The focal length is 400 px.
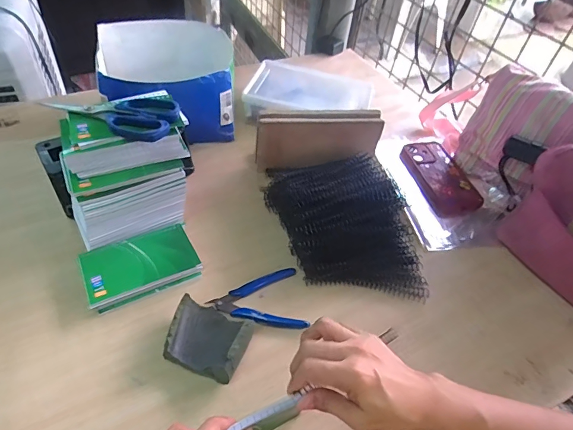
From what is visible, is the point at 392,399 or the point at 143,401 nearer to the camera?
the point at 392,399

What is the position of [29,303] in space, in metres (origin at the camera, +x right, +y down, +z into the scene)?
(-0.327, 0.113, 0.495)

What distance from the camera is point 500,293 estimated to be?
0.59m

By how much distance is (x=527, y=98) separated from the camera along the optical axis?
0.68 m

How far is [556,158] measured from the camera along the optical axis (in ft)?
1.87

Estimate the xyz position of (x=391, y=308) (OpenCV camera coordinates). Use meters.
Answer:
(0.143, 0.127, 0.546)

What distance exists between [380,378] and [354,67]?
2.922 ft

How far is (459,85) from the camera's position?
897 mm

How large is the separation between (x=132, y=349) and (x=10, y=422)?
13.5 cm

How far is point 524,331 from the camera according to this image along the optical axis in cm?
55.0

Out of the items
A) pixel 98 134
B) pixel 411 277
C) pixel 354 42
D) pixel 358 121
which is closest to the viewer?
pixel 98 134

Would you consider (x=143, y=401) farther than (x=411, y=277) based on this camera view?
No

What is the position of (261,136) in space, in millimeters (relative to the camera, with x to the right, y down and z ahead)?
(-41, -128, 649)

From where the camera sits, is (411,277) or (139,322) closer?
(139,322)

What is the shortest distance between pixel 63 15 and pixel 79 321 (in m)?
2.26

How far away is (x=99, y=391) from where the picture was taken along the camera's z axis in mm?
433

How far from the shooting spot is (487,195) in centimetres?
72.2

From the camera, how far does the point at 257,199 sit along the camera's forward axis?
667 mm

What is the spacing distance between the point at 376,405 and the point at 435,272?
0.30m

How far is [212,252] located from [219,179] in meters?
0.16

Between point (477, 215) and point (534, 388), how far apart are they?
298mm

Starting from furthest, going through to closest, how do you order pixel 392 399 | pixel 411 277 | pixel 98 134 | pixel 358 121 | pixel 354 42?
pixel 354 42
pixel 358 121
pixel 411 277
pixel 98 134
pixel 392 399

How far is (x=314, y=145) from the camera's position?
0.67 metres
